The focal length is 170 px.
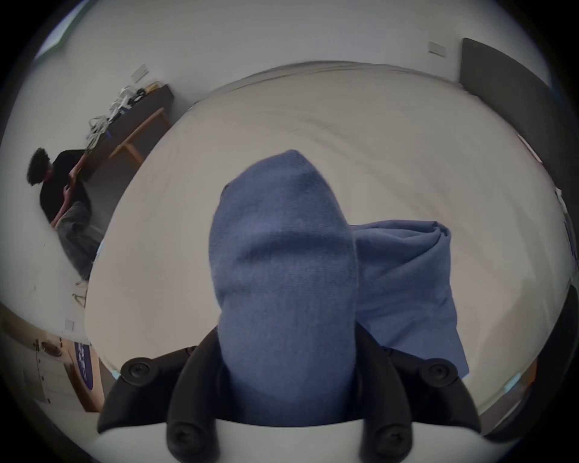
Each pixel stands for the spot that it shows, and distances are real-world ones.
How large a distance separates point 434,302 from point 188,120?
92.2 centimetres

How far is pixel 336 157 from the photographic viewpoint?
22.7cm

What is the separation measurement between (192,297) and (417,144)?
40.5 centimetres

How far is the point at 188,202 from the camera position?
0.251 meters

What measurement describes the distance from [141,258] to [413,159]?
46.6 cm

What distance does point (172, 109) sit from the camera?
36.87 inches

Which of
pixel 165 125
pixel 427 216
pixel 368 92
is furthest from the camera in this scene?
pixel 165 125

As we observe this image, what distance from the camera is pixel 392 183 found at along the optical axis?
0.186 meters

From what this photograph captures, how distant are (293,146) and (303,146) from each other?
16 mm

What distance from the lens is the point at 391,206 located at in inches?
6.77

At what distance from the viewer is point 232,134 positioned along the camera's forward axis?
339 mm

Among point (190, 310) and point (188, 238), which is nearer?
point (190, 310)

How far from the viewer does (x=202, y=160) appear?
0.311 meters

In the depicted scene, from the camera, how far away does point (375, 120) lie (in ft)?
0.872

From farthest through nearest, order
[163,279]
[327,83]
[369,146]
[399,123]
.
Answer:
[327,83]
[399,123]
[369,146]
[163,279]

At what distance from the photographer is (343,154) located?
228 millimetres

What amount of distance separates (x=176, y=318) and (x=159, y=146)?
69.3 centimetres

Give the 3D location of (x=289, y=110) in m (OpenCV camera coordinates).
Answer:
(0.000, -0.293, 0.345)

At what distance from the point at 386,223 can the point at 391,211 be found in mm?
23

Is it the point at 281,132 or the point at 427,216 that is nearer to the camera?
the point at 427,216

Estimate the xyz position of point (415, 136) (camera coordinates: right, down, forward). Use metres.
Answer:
(0.231, -0.177, 0.226)

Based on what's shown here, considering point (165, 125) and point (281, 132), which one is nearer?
point (281, 132)

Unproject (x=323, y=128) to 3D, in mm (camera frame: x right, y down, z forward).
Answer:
(62, -189, 273)
